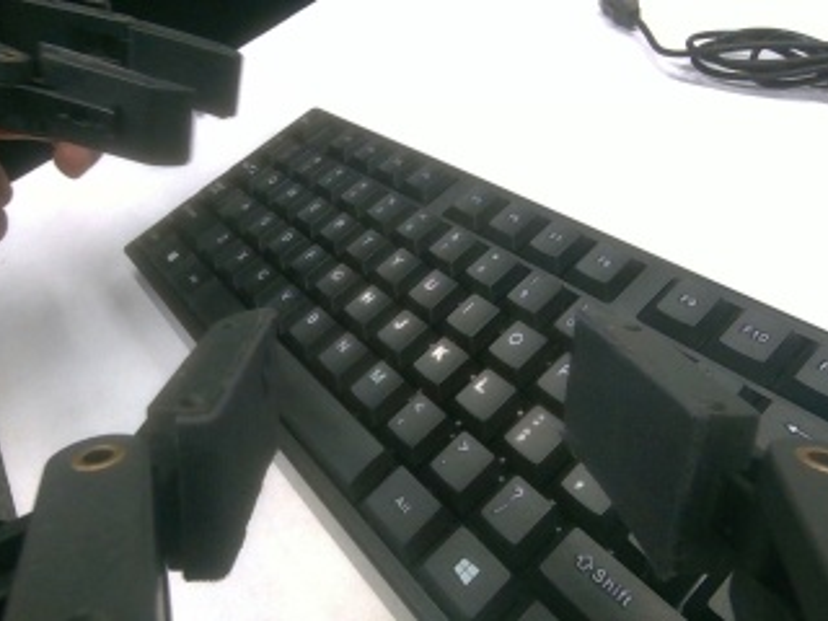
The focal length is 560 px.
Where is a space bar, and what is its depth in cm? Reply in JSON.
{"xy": [348, 451], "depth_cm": 16.6}
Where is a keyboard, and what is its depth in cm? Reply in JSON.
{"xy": [428, 278], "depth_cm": 19.8}
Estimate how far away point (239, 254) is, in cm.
24.1
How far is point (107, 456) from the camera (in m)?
0.068
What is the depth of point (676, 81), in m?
0.267
